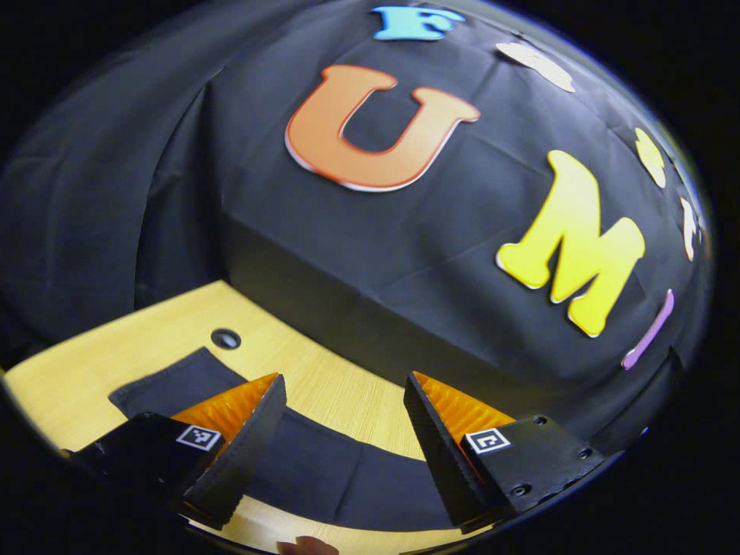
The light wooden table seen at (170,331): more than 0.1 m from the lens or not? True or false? true
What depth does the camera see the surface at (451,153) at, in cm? 32.2 cm
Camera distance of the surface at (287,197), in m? 0.367 m
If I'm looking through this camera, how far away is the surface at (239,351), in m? 0.341 m
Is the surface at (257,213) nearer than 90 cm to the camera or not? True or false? true
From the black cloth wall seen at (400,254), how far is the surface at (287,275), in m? 0.197 m
